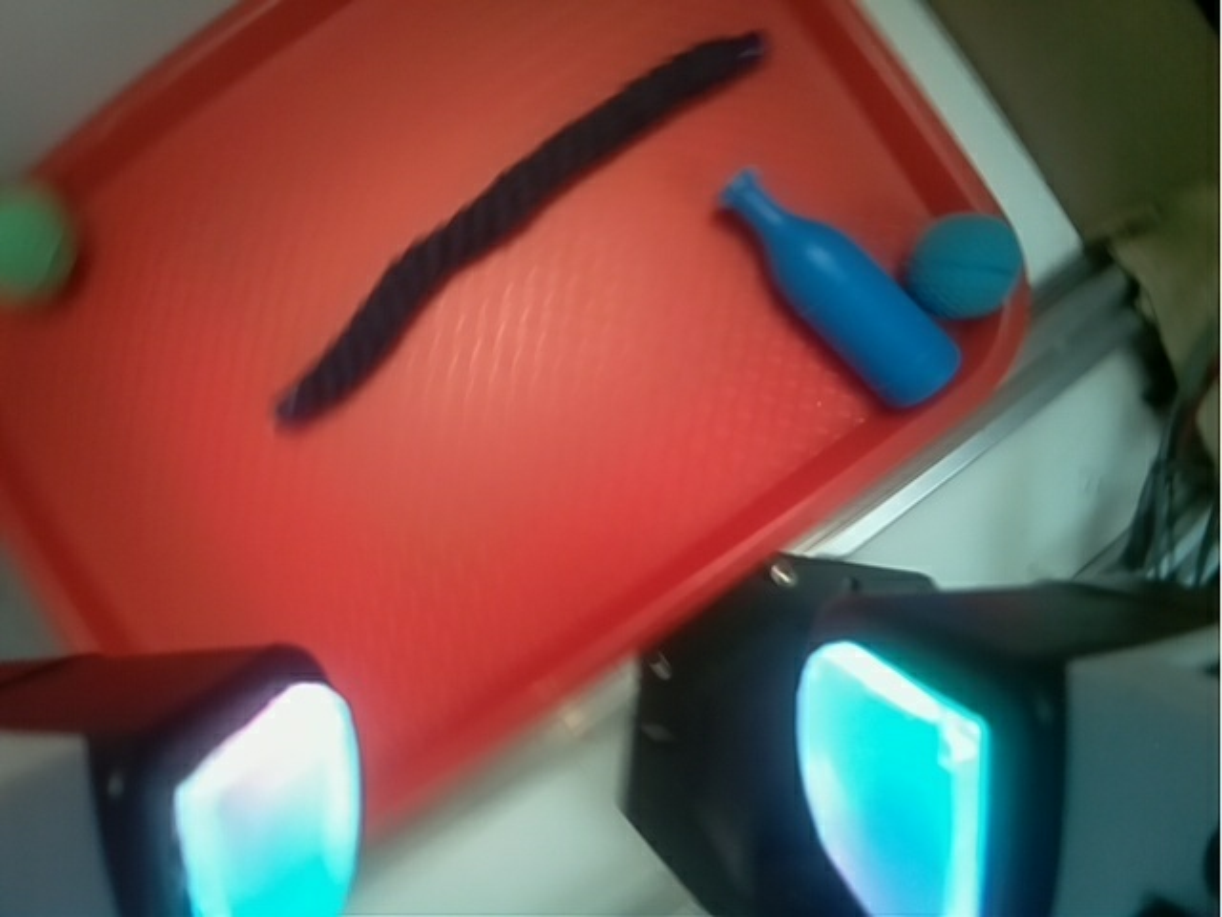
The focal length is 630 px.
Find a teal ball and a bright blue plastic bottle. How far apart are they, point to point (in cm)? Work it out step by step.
Teal ball: at (965, 266), depth ≈ 23.1 cm
Bright blue plastic bottle: at (846, 297), depth ≈ 23.3 cm
Gap in the image plane ≈ 4.8 cm
Depth gap = 23.3 − 23.1 = 0.2 cm
Straight-line distance = √(gap in the image plane² + depth gap²) = √(4.8² + 0.2²) = 4.8 cm
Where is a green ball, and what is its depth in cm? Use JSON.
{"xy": [35, 228], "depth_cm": 22.9}
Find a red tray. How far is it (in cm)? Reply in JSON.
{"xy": [604, 421], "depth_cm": 25.9}
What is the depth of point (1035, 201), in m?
0.270
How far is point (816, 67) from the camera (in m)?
0.251
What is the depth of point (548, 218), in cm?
25.3
